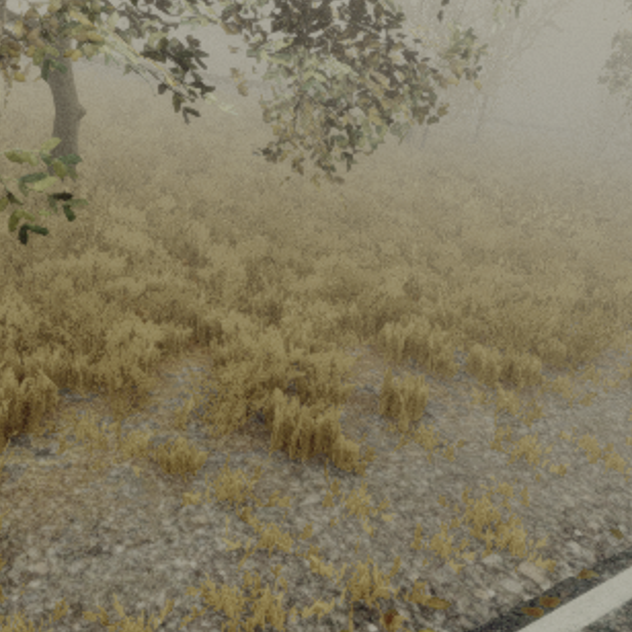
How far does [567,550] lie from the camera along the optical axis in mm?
4692

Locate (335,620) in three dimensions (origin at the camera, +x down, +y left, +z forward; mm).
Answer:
(1688, -103, 3721)

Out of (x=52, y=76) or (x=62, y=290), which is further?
(x=52, y=76)

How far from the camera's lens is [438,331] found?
702cm

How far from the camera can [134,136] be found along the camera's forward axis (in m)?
15.2

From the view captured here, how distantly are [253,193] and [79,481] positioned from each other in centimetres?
879

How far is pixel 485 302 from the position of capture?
8.35 meters

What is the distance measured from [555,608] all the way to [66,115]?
9.03m

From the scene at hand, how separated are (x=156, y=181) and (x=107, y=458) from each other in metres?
8.01

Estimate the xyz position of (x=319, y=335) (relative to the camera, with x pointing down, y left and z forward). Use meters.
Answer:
(0.19, -0.02, 6.88)

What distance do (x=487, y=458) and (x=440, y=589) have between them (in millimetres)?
1767

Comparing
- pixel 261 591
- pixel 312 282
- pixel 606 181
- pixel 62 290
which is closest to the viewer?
pixel 261 591

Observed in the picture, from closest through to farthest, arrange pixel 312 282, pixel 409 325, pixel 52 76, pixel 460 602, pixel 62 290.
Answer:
pixel 460 602
pixel 62 290
pixel 409 325
pixel 312 282
pixel 52 76

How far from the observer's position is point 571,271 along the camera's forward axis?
11748mm

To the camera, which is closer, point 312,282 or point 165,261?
point 312,282

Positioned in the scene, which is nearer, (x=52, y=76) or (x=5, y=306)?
(x=5, y=306)

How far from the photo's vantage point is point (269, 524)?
13.5ft

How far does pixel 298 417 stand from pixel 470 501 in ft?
4.59

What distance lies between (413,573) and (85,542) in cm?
201

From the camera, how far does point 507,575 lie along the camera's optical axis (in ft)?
14.2

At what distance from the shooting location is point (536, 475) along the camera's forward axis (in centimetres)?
552

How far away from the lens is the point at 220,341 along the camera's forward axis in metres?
6.85

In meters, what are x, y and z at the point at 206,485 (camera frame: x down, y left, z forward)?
(1.16, 0.76, 4.55)
